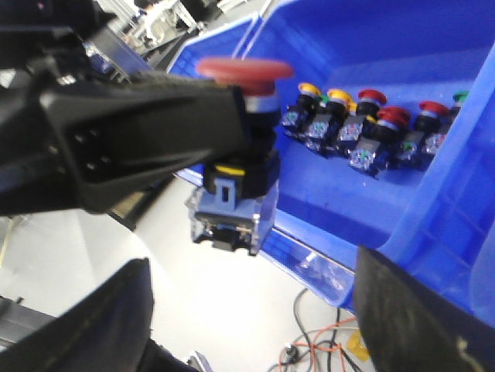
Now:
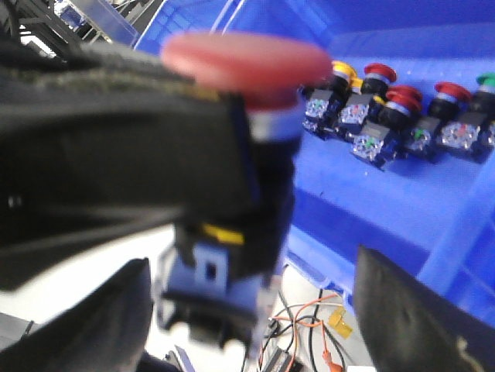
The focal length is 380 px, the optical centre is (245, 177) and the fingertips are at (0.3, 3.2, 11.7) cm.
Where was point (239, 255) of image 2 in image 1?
[242, 182]
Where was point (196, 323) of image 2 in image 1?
[216, 239]
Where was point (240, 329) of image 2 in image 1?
[244, 234]
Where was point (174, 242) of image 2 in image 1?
[202, 185]
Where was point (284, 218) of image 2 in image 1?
[271, 167]
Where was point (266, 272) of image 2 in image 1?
[260, 197]
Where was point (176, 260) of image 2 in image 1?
[204, 192]
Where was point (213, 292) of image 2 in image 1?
[227, 208]
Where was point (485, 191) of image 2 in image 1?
[436, 171]
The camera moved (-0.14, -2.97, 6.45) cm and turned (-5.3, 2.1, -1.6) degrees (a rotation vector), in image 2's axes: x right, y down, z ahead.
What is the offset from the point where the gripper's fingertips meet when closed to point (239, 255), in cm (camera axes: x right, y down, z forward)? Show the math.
In image 1: (242, 182)
Lens distortion: small
Corrected for the turn = (242, 182) rotated by (5.3, -2.1, 1.6) degrees = (228, 146)
Disparity in y = 146 - 255 = -109 px
Pixels from centre = 146 - 177 = -31 px
Depth = (focal length * move down - pixels from centre * move ahead) / disparity = (380 * (-2.97) - (-31) * 6.45) / (-109) = (-1128.6 - (-199.95)) / (-109) = -928.65 / (-109) = 8.5 cm
Right of the camera = (x - centre x) * depth / focal length = (239 - 245) * 8.5 / 380 = -0.1 cm
Down from the camera = (y - centre y) * depth / focal length = (255 - 177) * 8.5 / 380 = 1.7 cm
From the fingertips = (right, down, depth) - fingertips = (-0.1, 1.7, 8.5) - (0.3, 3.2, 11.7) = (-0.4, -1.5, -3.2) cm
Between the fingers? no
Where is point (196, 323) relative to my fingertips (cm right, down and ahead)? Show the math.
In image 1: (216, 239)
Lens distortion: small
Corrected for the turn = (216, 239) rotated by (5.3, -2.1, 1.6) degrees = (201, 202)
Disparity in y = 202 - 323 = -121 px
Pixels from centre = 202 - 177 = 25 px
Depth = (focal length * move down - pixels from centre * move ahead) / disparity = (380 * (-2.97) - 25 * 6.45) / (-121) = (-1128.6 - 161.25) / (-121) = -1289.85 / (-121) = 10.7 cm
Right of the camera = (x - centre x) * depth / focal length = (196 - 245) * 10.7 / 380 = -1.4 cm
Down from the camera = (y - centre y) * depth / focal length = (323 - 177) * 10.7 / 380 = 4.1 cm
From the fingertips = (right, down, depth) - fingertips = (-1.4, 4.1, 10.7) - (0.3, 3.2, 11.7) = (-1.7, 0.9, -1.0) cm
Between the fingers? yes
